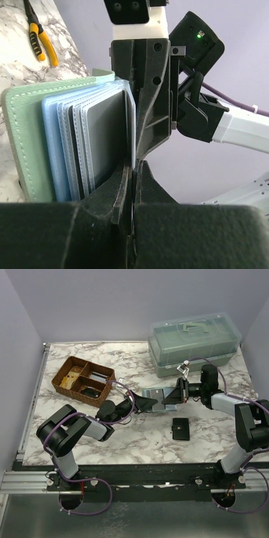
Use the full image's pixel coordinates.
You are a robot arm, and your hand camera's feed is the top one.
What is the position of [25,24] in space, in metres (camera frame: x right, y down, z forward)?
(-0.212, -0.215, 0.437)

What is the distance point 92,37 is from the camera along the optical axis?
2.148ft

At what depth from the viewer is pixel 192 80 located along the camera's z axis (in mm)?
298

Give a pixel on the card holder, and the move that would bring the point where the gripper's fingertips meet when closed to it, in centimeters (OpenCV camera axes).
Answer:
[20,135], offset (-5.3, -2.0, -4.5)

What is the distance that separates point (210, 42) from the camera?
0.27 m

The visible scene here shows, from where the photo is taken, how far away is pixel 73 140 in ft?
0.37

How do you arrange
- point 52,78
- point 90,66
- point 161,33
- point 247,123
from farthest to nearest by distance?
1. point 90,66
2. point 52,78
3. point 247,123
4. point 161,33

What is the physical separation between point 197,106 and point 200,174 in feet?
1.62

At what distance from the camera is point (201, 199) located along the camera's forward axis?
0.76 metres

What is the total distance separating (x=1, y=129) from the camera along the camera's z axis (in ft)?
0.94

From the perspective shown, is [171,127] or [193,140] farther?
[193,140]

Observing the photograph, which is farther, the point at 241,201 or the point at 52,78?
the point at 52,78

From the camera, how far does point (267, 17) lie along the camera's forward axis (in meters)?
0.56

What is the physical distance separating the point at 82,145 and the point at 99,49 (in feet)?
2.01

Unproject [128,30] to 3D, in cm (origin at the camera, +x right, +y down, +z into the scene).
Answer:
(-0.6, -9.8, 20.8)

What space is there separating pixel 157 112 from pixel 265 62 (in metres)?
0.54

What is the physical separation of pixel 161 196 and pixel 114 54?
163 mm

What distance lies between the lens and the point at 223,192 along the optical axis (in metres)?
0.74
